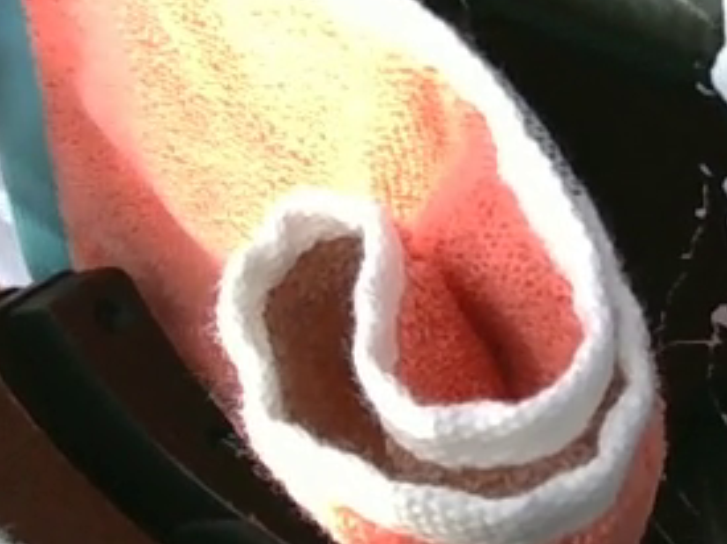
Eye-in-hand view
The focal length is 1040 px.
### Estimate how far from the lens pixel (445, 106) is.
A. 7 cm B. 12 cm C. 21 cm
B

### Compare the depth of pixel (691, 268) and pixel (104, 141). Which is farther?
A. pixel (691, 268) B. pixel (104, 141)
B

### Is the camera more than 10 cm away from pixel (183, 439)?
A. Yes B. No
A

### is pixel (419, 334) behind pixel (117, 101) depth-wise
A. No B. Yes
A

